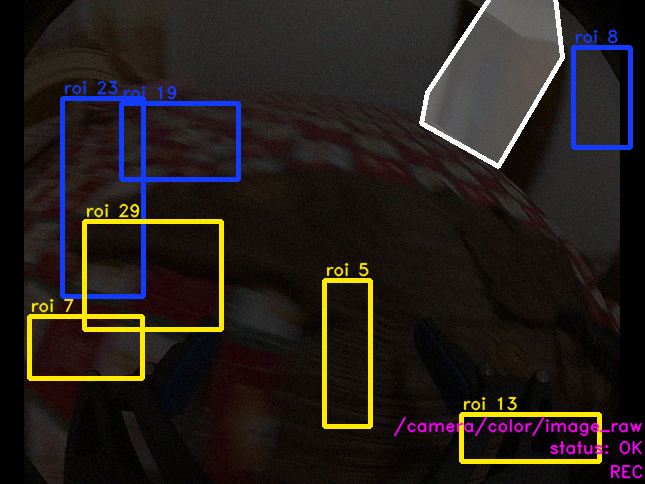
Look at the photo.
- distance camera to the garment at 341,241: 0.176m.
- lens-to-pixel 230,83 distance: 1.678m.
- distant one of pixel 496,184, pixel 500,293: Pixel 496,184.
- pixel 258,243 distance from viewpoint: 0.168m.
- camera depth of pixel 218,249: 0.157m.
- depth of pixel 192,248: 0.152m.
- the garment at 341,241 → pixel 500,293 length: 0.146m.
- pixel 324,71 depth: 1.707m.
